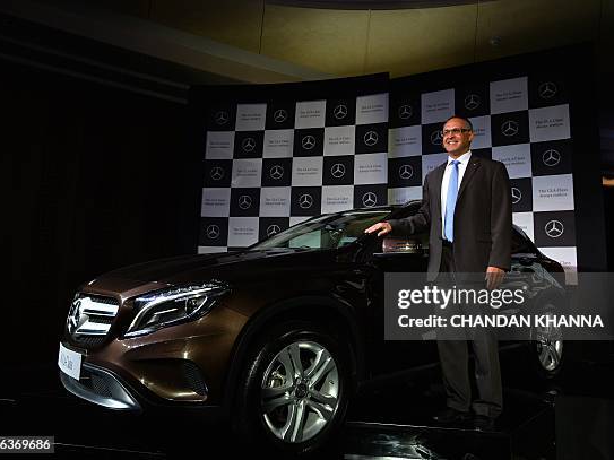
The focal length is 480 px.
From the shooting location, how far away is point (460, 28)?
4510mm

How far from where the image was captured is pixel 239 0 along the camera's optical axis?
4291 millimetres

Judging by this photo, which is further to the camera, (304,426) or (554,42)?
(554,42)

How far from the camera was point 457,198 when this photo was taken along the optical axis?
94.7 inches

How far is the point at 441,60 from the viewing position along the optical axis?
5182 mm

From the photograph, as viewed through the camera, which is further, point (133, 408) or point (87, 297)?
point (87, 297)

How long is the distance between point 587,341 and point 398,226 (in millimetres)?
2731

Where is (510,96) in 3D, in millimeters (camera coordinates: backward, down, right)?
(-4186, -1182, 1804)

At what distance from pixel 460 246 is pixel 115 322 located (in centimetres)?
162

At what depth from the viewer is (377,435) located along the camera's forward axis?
2.25 m

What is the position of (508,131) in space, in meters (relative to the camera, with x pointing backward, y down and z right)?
(-4.19, -0.87, 1.78)

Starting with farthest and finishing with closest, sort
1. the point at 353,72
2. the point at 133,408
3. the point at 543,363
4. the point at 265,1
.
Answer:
the point at 353,72 → the point at 265,1 → the point at 543,363 → the point at 133,408

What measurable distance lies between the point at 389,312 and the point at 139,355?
45.4 inches

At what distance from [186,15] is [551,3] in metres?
3.27

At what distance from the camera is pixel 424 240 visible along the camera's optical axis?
279 centimetres

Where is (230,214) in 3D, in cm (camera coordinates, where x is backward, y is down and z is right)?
(-486, -16, -77)

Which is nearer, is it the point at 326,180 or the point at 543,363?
the point at 543,363

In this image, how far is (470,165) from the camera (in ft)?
7.91

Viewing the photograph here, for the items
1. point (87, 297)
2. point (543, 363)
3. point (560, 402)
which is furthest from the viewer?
point (543, 363)

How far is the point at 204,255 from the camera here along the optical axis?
2.43 m

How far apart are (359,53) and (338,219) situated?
286 cm

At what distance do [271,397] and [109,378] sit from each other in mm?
622

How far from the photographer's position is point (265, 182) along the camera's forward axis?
482 cm
